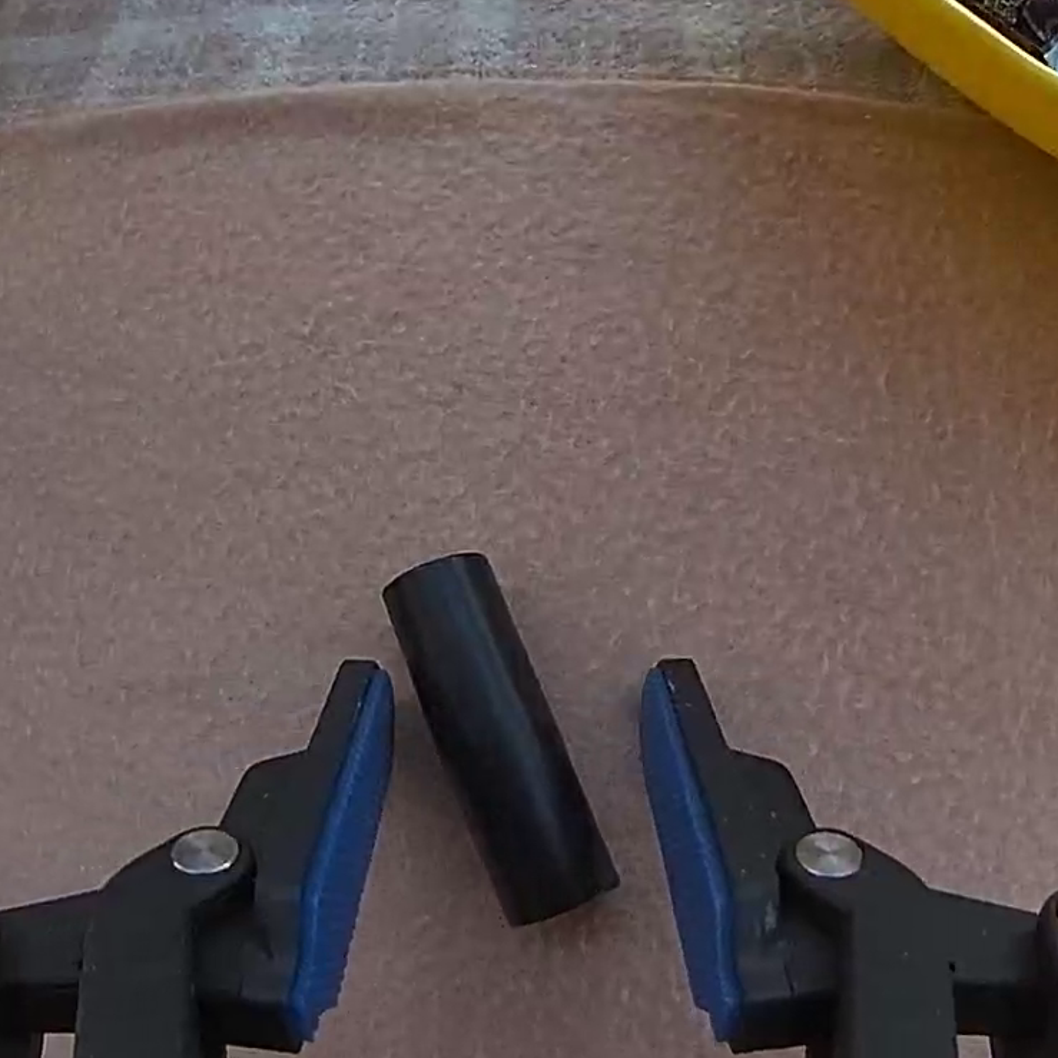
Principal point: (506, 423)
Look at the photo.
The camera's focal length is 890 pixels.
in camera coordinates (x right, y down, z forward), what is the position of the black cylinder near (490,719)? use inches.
(-0.1, 1.4, 4.5)
